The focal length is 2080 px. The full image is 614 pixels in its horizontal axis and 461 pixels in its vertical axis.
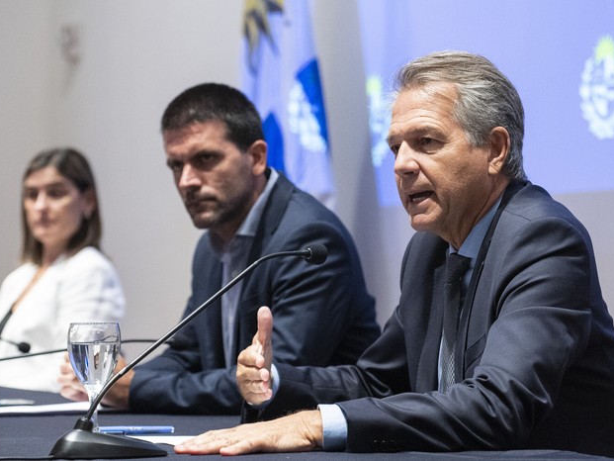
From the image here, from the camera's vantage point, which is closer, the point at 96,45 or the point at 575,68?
the point at 575,68

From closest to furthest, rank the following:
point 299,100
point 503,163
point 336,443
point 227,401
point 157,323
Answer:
point 336,443 < point 503,163 < point 227,401 < point 299,100 < point 157,323

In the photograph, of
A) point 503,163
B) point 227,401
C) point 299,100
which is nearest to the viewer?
point 503,163

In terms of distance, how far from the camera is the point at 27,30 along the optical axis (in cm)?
1336

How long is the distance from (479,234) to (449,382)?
1.09 ft

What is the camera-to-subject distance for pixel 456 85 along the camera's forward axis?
14.2 ft

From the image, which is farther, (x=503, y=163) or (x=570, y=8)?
(x=570, y=8)

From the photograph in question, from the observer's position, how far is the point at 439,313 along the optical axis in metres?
4.44

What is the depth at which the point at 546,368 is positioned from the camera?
3562 mm

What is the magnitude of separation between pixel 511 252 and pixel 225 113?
2.74 metres

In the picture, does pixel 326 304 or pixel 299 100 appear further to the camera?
pixel 299 100

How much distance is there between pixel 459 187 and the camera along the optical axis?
4354mm

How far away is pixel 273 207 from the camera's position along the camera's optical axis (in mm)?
6288

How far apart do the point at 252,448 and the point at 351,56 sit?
15.5 ft

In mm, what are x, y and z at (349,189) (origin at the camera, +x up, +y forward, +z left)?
(157, 7978, -163)

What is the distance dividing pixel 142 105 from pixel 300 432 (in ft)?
26.5

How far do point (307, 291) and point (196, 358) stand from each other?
3.29 feet

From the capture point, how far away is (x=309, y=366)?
515cm

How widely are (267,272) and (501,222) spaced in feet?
6.37

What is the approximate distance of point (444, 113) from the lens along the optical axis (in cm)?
434

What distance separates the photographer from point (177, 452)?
346cm

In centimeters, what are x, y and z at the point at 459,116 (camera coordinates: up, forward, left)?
(24, 433, -32)

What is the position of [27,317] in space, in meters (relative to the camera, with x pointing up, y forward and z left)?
(-0.34, 8.05, 1.08)
